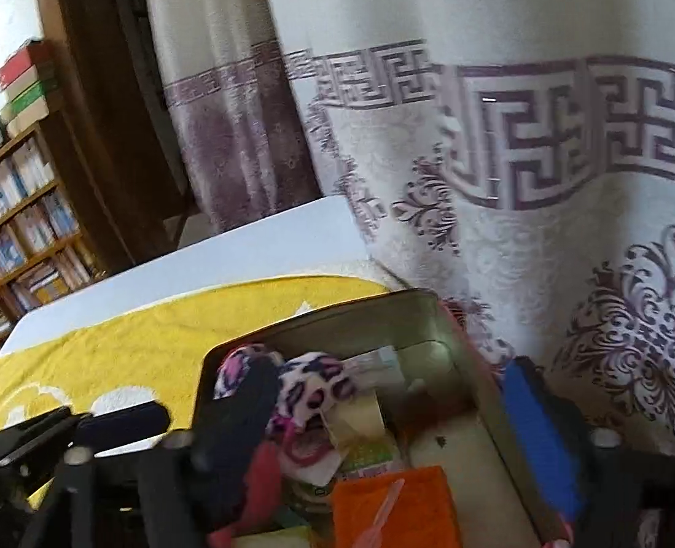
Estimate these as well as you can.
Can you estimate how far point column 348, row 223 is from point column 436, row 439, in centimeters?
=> 33.6 cm.
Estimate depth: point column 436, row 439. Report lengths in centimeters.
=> 21.8 cm.
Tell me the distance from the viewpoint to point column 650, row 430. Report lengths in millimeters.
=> 164 mm.
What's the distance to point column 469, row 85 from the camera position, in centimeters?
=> 9.8 cm.
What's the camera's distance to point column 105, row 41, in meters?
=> 1.583 m.
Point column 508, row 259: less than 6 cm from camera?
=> No.
